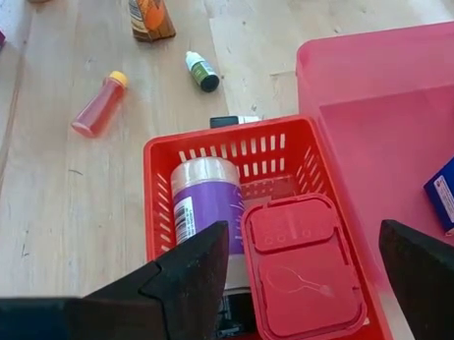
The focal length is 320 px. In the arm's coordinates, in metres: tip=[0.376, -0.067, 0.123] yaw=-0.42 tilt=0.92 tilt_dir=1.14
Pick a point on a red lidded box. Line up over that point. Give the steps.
Red lidded box: pixel (300, 260)
Where the gripper would land: (295, 265)
Error right in the image ~ 0.002 m
Error up in the image ~ 0.003 m
Image right, in the arm's axes = (cos(yaw), sin(yaw)) = (cos(-0.42), sin(-0.42)) = (0.913, -0.408)
Image up, in the arm's axes = (-sin(yaw), cos(yaw)) = (0.408, 0.913)
Move = error right * image right + error up * image up = 0.002 * (0.913, -0.408) + 0.003 * (0.408, 0.913) = (0.003, 0.002) m
Target = tip + move = (0.376, -0.067) + (0.003, 0.002) = (0.379, -0.065) m
Length of the move = sqrt(0.003**2 + 0.002**2) = 0.004 m
Already lined up (within 0.02 m)? 0.004 < 0.02, so yes
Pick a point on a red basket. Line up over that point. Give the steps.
Red basket: pixel (295, 161)
Where the gripper would land: (295, 265)
Error right in the image ~ 0.007 m
Error up in the image ~ 0.097 m
Image right, in the arm's axes = (cos(yaw), sin(yaw)) = (cos(-0.42), sin(-0.42)) = (0.913, -0.408)
Image up, in the arm's axes = (-sin(yaw), cos(yaw)) = (0.408, 0.913)
Move = error right * image right + error up * image up = 0.007 * (0.913, -0.408) + 0.097 * (0.408, 0.913) = (0.046, 0.086) m
Target = tip + move = (0.376, -0.067) + (0.046, 0.086) = (0.422, 0.019) m
Length of the move = sqrt(0.046**2 + 0.086**2) = 0.098 m
Already lined up (within 0.02 m)? 0.098 >= 0.02, so no
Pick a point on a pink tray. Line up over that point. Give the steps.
Pink tray: pixel (388, 128)
Where the gripper would land: (295, 265)
Error right in the image ~ 0.095 m
Error up in the image ~ 0.150 m
Image right, in the arm's axes = (cos(yaw), sin(yaw)) = (cos(-0.42), sin(-0.42)) = (0.913, -0.408)
Image up, in the arm's axes = (-sin(yaw), cos(yaw)) = (0.408, 0.913)
Move = error right * image right + error up * image up = 0.095 * (0.913, -0.408) + 0.150 * (0.408, 0.913) = (0.148, 0.098) m
Target = tip + move = (0.376, -0.067) + (0.148, 0.098) = (0.524, 0.031) m
Length of the move = sqrt(0.148**2 + 0.098**2) = 0.178 m
Already lined up (within 0.02 m)? 0.178 >= 0.02, so no
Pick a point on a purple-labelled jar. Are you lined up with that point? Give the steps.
Purple-labelled jar: pixel (198, 212)
Where the gripper would land: (295, 265)
Error right in the image ~ -0.055 m
Error up in the image ~ 0.042 m
Image right, in the arm's axes = (cos(yaw), sin(yaw)) = (cos(-0.42), sin(-0.42)) = (0.913, -0.408)
Image up, in the arm's axes = (-sin(yaw), cos(yaw)) = (0.408, 0.913)
Move = error right * image right + error up * image up = -0.055 * (0.913, -0.408) + 0.042 * (0.408, 0.913) = (-0.033, 0.061) m
Target = tip + move = (0.376, -0.067) + (-0.033, 0.061) = (0.343, -0.006) m
Length of the move = sqrt((-0.033)**2 + 0.061**2) = 0.069 m
Lined up (within 0.02 m)? 0.069 >= 0.02, so no
